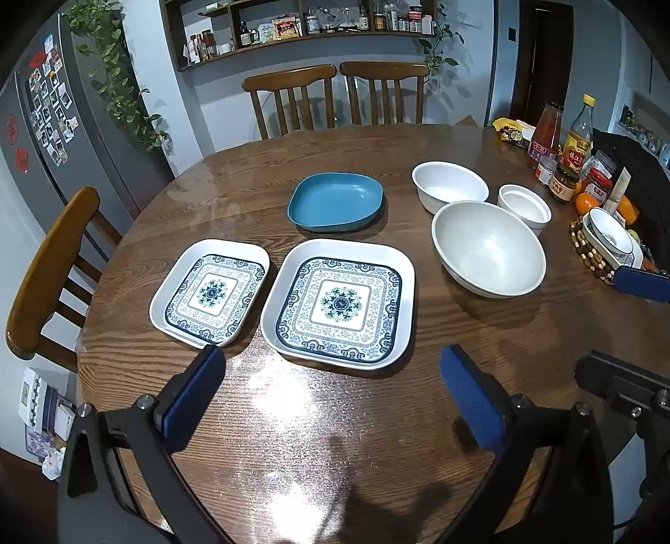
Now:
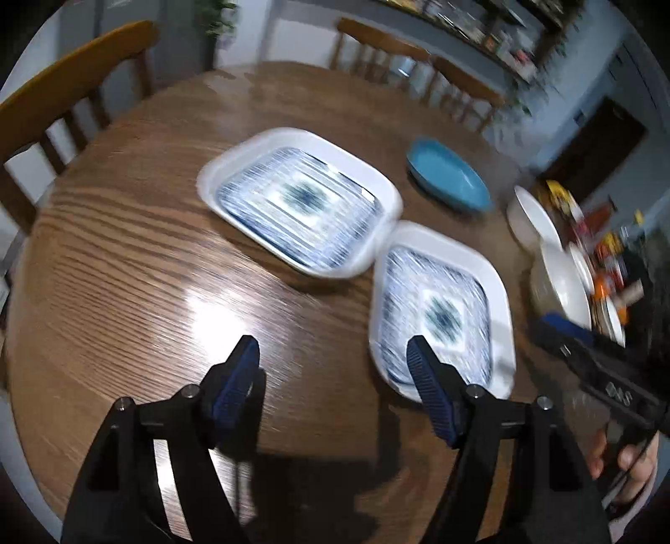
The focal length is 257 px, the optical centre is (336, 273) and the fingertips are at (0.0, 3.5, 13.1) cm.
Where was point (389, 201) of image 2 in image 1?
[266, 264]
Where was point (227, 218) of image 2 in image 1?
[169, 331]
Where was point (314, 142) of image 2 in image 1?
[214, 245]
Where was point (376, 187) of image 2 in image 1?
[258, 257]
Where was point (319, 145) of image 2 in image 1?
[218, 246]
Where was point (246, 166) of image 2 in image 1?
[178, 287]
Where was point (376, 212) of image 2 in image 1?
[259, 277]
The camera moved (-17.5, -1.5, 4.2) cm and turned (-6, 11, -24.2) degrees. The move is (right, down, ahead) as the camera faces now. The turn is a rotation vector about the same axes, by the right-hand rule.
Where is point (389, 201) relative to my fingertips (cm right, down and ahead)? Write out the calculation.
Match in image 1: (266, 264)
Lens distortion: small
Corrected for the turn = (266, 264) rotated by (6, -11, 24.2) degrees = (226, 195)
Disparity in x = 226 − 389 = -163 px
Pixels from centre = 226 − 336 = -110 px
Depth = (focal length × move right − pixels from centre × move ahead) / disparity = (257 × (-17.5) − (-110) × 4.2) / (-163) = (-4497.5 − (-462)) / (-163) = -4035.5 / (-163) = 24.8 cm
Right of the camera ≈ 5.3 cm
Down from the camera ≈ -7.3 cm
From the fingertips = (right, down, depth) − fingertips = (5.3, -7.3, 24.8) − (0.0, 3.5, 13.1) = (5.3, -10.8, 11.7) cm
Would the fingertips close on that exact spot? no
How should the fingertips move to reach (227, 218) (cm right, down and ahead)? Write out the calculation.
Match in image 1: (169, 331)
Lens distortion: too large to triangulate
Depth ≈ 18.1 cm
Right of the camera ≈ -8.4 cm
Down from the camera ≈ -4.2 cm
From the fingertips = (right, down, depth) − fingertips = (-8.4, -4.2, 18.1) − (0.0, 3.5, 13.1) = (-8.4, -7.7, 5.0) cm
Would the fingertips close on that exact spot? no
